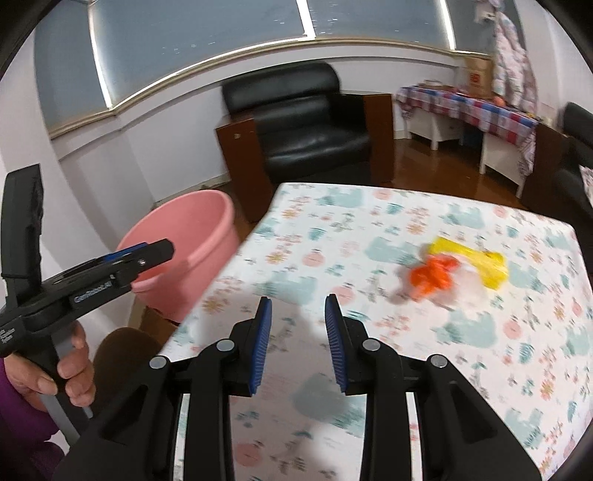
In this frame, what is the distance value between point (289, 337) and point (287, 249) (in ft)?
0.38

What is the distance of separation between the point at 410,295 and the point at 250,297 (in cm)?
16.1

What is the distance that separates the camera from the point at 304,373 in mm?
162

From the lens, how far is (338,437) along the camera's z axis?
11.6 centimetres

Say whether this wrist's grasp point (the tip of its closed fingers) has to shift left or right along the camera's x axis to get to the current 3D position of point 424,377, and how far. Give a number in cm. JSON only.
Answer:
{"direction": "right", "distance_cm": 4.4}

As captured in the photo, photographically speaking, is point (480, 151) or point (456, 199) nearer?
point (456, 199)

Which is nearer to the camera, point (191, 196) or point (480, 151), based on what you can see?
point (191, 196)

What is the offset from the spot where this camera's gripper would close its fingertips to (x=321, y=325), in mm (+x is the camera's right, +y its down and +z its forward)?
(20, 36, 65)

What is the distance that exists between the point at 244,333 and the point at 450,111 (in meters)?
1.88

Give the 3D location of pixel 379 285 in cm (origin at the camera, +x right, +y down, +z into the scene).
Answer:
(8.1, 4.1, 21.2)

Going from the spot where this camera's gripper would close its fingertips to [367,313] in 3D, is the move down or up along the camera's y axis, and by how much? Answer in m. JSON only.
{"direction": "down", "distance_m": 0.026}

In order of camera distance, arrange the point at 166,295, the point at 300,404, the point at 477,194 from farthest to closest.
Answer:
the point at 477,194
the point at 166,295
the point at 300,404

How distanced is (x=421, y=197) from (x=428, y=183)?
1.18m

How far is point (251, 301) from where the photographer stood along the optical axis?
228mm

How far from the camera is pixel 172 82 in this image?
44.13 inches

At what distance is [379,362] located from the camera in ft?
0.22

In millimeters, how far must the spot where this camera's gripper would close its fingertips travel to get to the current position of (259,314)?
33

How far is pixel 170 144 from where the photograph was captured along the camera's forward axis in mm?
1452

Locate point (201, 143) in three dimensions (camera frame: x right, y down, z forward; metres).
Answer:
(-0.747, -0.776, 1.530)

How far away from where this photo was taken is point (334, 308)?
10.7 centimetres

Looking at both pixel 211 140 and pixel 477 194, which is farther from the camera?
pixel 211 140

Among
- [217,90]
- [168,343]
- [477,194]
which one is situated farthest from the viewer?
[217,90]

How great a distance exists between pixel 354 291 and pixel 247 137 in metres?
0.92

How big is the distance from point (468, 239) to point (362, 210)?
0.15m

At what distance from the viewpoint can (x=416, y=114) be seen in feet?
5.24

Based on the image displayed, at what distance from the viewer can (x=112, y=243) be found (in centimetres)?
103.4

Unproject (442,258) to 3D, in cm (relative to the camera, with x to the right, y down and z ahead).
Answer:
(12.4, 1.2, 16.7)
